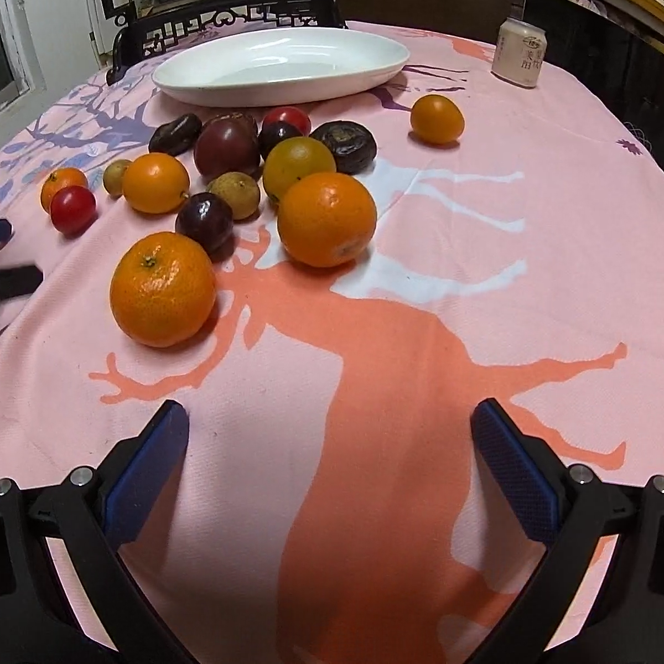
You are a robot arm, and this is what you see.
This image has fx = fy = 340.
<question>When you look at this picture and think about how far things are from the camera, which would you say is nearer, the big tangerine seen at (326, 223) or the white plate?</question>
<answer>the big tangerine</answer>
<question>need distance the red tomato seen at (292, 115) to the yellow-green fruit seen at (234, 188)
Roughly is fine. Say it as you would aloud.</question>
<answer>eight centimetres</answer>
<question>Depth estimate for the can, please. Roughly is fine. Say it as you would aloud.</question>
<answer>twenty-eight centimetres</answer>
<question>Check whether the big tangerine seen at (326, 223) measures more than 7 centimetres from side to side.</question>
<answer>nope</answer>
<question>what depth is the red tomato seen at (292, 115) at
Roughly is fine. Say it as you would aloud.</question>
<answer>nineteen centimetres</answer>
